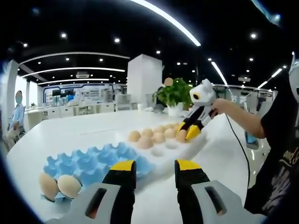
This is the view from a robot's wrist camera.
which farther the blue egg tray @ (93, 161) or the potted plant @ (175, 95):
The potted plant.
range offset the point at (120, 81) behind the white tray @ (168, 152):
206 inches.
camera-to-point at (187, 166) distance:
3 inches.
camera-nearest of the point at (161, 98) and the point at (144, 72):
The point at (161, 98).
